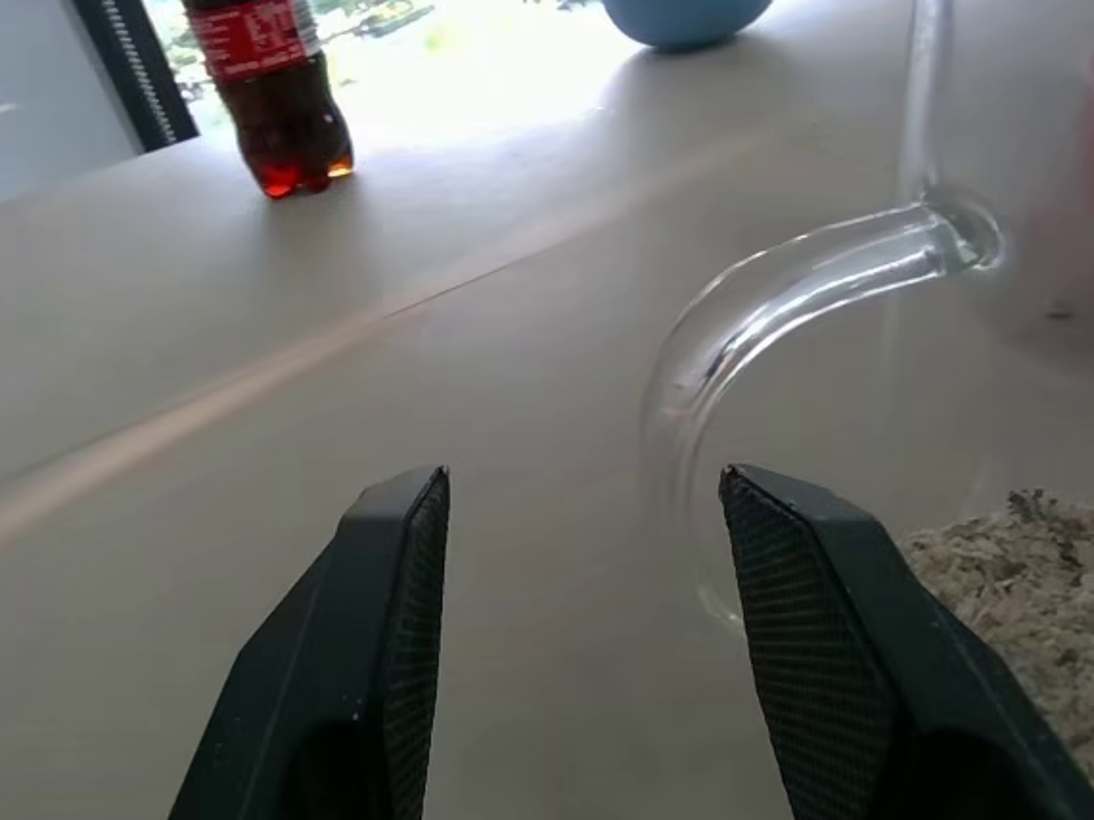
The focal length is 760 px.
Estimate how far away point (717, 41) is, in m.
0.498
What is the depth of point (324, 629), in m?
0.066
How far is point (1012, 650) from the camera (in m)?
0.126
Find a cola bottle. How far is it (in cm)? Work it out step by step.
Location: (251, 22)
Edges: (220, 91), (324, 59)
Size in the image = √((324 − 220)² + (91 − 59)²) = 109 px
Real size ≈ 5.3 cm
Distance = focal length × real size ÷ size in the image = 760 × 5.3 ÷ 109 = 37.0 cm
